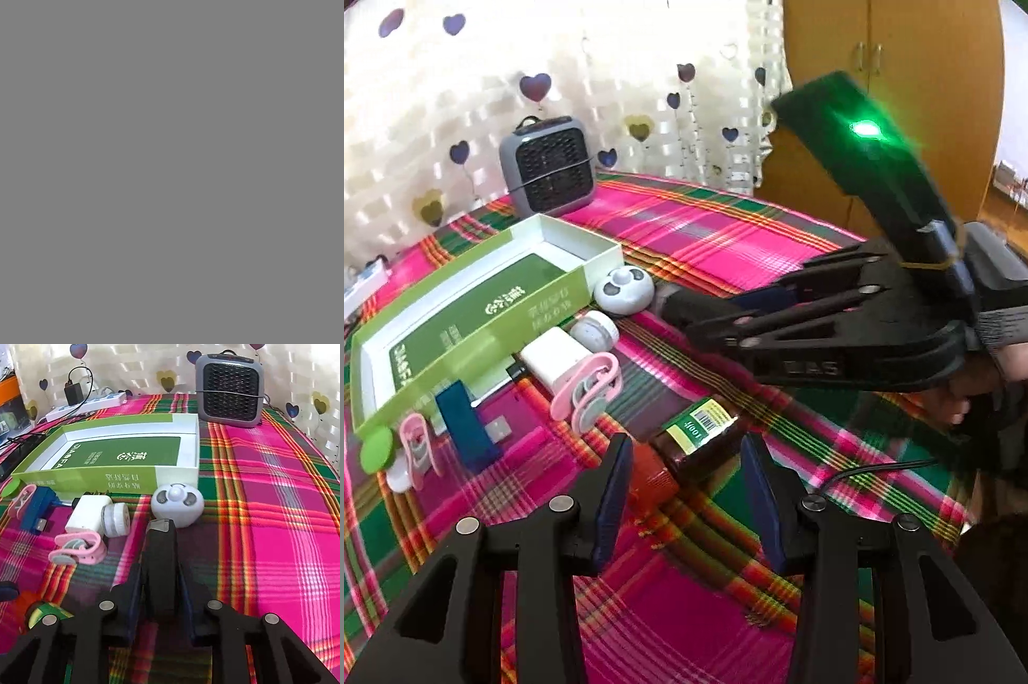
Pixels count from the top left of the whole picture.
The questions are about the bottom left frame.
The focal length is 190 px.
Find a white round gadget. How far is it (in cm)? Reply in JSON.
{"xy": [178, 504], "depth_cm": 15.2}
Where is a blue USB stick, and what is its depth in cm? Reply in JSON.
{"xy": [36, 512], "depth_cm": 16.5}
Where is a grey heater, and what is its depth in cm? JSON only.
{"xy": [230, 395], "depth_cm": 24.2}
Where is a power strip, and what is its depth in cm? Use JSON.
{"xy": [89, 404], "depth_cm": 42.8}
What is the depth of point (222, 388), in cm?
23.8
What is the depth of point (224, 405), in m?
0.258
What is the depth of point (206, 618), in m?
0.072
